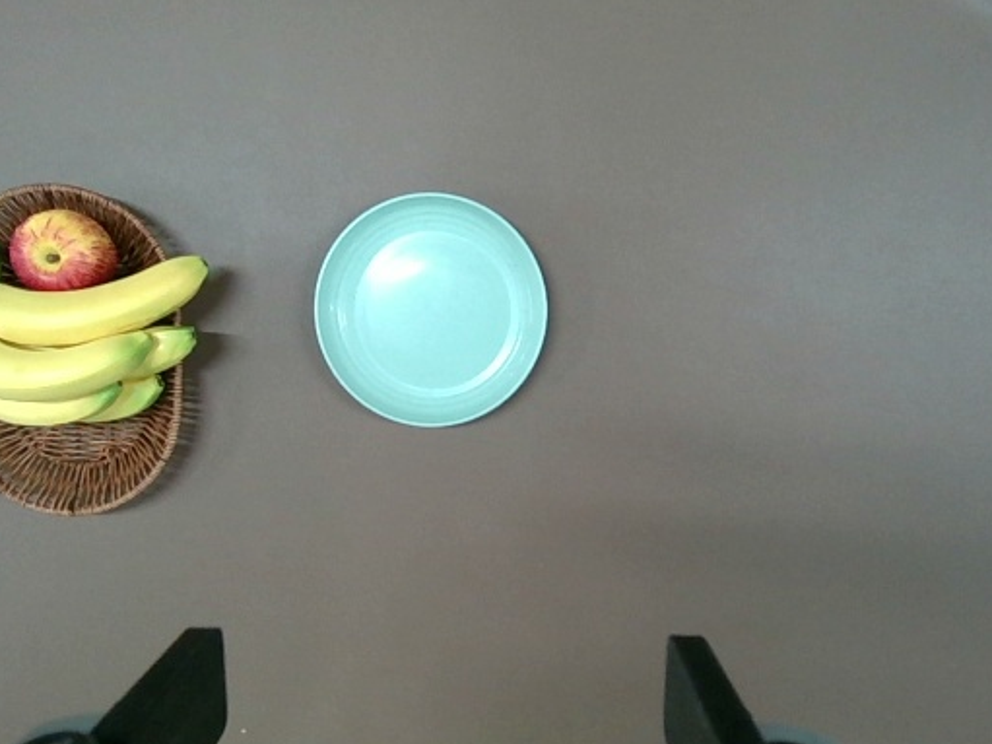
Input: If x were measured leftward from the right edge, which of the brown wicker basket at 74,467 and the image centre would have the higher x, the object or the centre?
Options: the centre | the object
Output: the object
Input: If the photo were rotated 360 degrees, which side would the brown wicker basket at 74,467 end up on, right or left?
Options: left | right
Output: left
